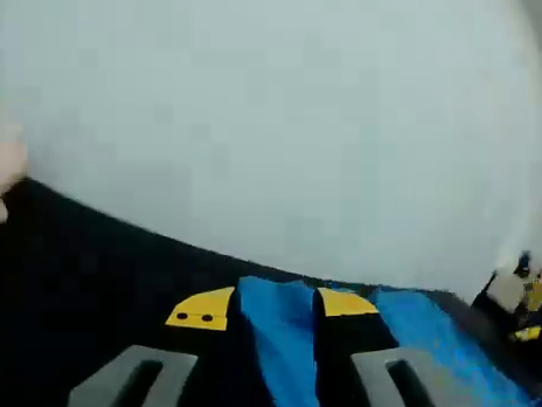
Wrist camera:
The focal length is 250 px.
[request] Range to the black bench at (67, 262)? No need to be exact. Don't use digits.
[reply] one hundred forty-five millimetres
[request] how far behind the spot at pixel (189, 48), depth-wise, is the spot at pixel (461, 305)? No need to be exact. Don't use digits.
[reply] two hundred sixty-nine millimetres
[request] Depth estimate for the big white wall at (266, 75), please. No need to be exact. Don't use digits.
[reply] two hundred fifty-four millimetres
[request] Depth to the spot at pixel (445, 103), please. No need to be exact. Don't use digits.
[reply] three hundred forty-four millimetres
